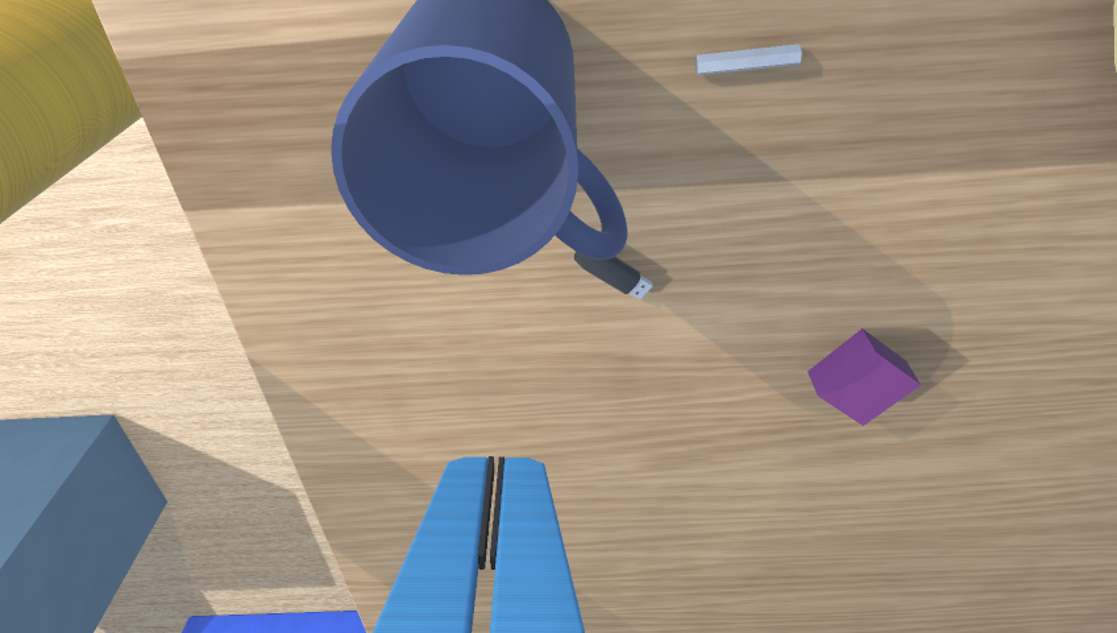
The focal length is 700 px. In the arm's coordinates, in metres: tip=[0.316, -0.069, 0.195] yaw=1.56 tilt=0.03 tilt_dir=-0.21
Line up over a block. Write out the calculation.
Block: pixel (863, 377)
Where the gripper would land: (532, 104)
Gap right in the image ~ 0.172 m
Gap up in the image ~ -0.134 m
Image right, in the arm's axes = (cos(yaw), sin(yaw)) = (cos(1.56), sin(1.56)) = (0.011, 1.000)
Image up, in the arm's axes = (-sin(yaw), cos(yaw)) = (-1.000, 0.011)
Move = gap right * image right + gap up * image up = 0.172 * (0.011, 1.000) + (-0.134) * (-1.000, 0.011) = (0.136, 0.171) m
Target = tip + move = (0.316, -0.069) + (0.136, 0.171) = (0.452, 0.102) m
Length of the move = sqrt(0.136**2 + 0.171**2) = 0.218 m
Already lined up (within 0.02 m)? 0.218 >= 0.02, so no
